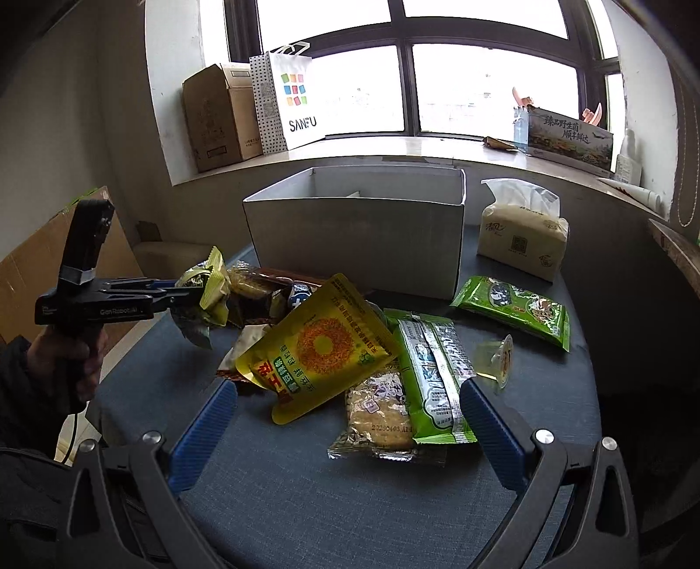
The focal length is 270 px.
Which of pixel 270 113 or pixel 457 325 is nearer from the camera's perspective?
pixel 457 325

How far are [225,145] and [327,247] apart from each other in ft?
2.423

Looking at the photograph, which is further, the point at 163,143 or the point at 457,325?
the point at 163,143

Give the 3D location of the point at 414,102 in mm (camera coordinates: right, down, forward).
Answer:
(260, -753, 779)

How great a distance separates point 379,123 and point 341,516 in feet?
3.868

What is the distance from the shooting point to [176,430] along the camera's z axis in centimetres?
6.8

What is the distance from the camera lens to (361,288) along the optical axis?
34.7 centimetres

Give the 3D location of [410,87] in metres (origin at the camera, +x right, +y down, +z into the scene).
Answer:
(0.242, -0.804, 0.744)

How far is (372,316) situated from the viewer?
230 mm

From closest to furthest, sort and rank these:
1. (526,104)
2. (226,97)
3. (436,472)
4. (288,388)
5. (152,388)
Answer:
(436,472) < (288,388) < (152,388) < (526,104) < (226,97)

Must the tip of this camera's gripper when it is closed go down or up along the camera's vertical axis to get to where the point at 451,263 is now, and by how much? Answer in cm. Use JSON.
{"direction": "up", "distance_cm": 8.0}

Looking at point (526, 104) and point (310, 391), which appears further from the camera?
point (526, 104)

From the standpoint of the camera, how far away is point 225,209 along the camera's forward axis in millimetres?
735

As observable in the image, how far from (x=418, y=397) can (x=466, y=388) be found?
0.088 meters

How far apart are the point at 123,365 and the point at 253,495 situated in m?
0.278

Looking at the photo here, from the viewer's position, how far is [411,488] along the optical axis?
156mm

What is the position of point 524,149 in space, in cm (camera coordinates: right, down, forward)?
(52.5, -45.0, 56.3)

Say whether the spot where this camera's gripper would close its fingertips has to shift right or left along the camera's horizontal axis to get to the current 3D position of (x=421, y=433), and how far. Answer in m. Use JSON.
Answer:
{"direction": "right", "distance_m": 0.051}

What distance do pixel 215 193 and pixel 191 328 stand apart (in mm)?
636

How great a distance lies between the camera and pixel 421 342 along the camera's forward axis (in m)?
0.229

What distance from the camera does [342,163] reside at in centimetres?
51.8

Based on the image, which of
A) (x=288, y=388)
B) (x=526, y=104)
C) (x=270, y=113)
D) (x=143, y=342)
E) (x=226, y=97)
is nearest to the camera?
(x=288, y=388)

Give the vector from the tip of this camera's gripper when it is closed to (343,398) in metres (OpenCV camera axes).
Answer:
(-0.002, 0.047, 0.097)

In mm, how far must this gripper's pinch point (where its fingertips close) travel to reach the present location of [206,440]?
73

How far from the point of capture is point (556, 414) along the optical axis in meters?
0.171

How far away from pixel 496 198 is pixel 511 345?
268 mm

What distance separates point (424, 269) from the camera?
298mm
